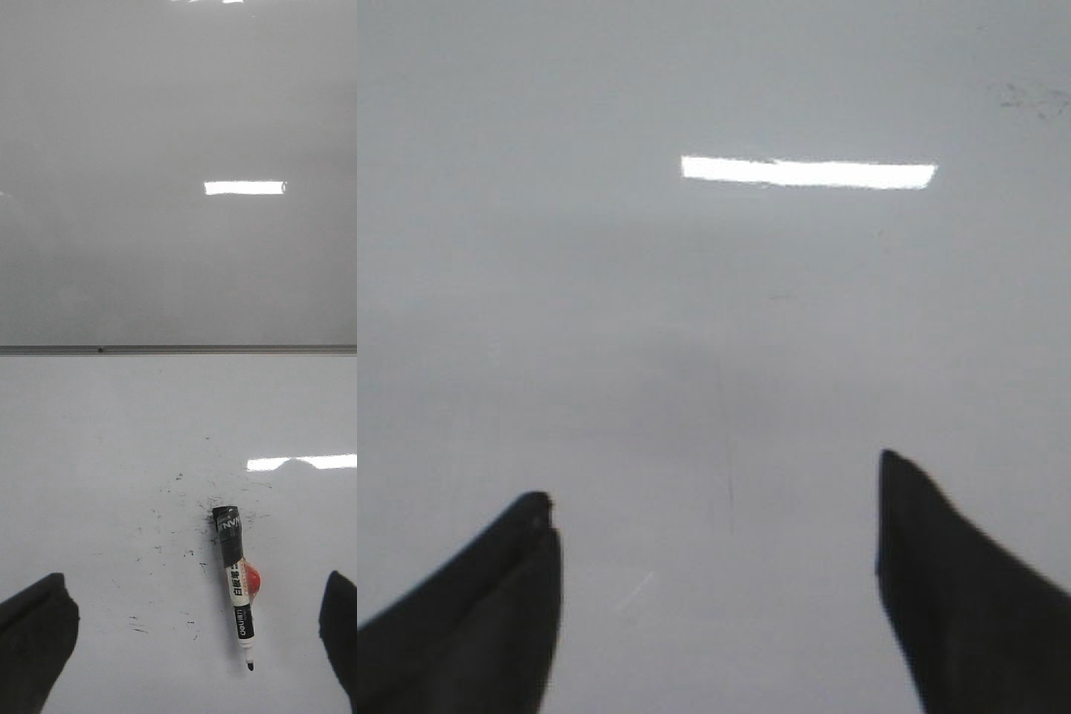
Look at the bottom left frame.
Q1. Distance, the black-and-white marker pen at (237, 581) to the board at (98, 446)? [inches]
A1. about 6.5 inches

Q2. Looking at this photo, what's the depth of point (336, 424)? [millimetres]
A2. about 296 millimetres

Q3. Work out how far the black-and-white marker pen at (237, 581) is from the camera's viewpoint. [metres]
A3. about 0.298 metres

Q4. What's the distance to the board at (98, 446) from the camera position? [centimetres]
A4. about 32.2 centimetres

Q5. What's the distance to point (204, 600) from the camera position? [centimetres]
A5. about 32.8 centimetres

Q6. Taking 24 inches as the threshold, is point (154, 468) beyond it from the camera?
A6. no

